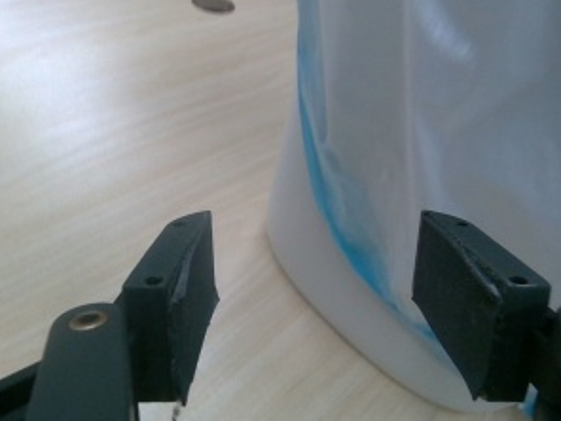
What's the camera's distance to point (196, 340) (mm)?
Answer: ~86 mm
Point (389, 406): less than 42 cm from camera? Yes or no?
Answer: yes
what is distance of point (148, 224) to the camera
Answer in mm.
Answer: ~248 mm
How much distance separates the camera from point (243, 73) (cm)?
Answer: ~38.2 cm
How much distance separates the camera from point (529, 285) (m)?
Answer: ~0.071 m
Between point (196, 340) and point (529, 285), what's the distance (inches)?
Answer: ~2.5 in
